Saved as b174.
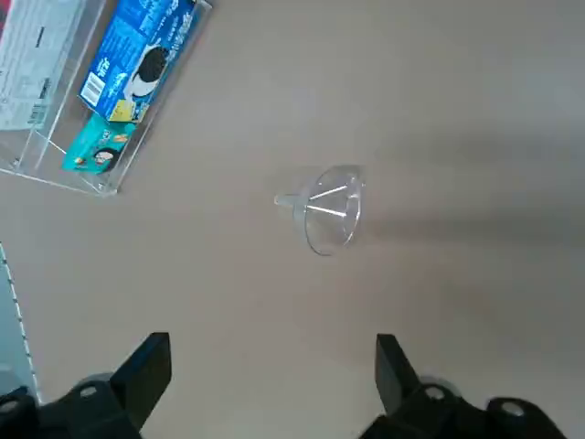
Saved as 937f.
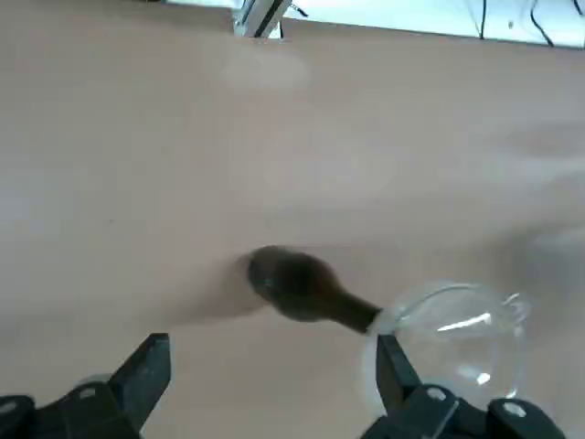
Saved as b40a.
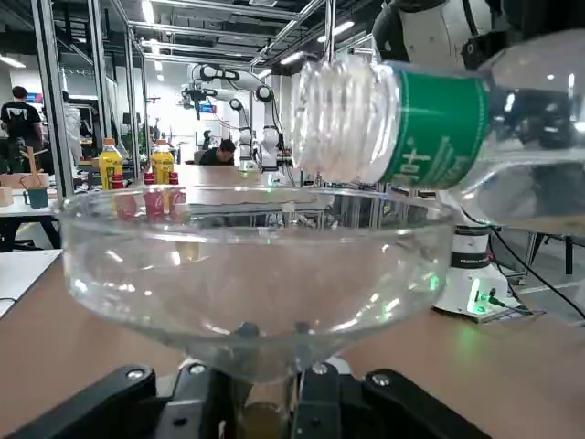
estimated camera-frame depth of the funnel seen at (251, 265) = 9 cm.
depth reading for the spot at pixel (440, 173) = 16 cm.
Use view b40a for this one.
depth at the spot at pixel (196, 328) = 9 cm.
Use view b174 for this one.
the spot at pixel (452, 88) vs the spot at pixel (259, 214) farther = The spot at pixel (259, 214).
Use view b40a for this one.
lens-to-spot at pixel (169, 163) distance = 105 cm.
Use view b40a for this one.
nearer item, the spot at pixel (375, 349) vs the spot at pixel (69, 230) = The spot at pixel (69, 230).
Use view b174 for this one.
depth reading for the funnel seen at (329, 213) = 50 cm.
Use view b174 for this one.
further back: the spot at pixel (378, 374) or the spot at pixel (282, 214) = The spot at pixel (282, 214).
